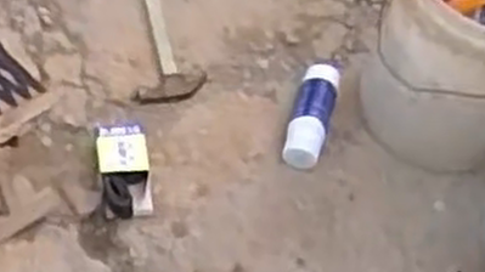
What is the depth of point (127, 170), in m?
1.486
